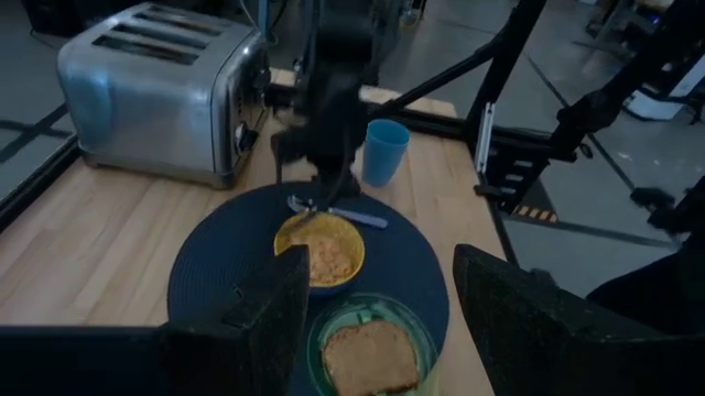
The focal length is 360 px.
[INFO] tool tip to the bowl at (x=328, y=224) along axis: 0.376 metres
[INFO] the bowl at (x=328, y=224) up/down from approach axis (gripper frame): Down by 0.153 metres
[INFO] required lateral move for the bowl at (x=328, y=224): Left
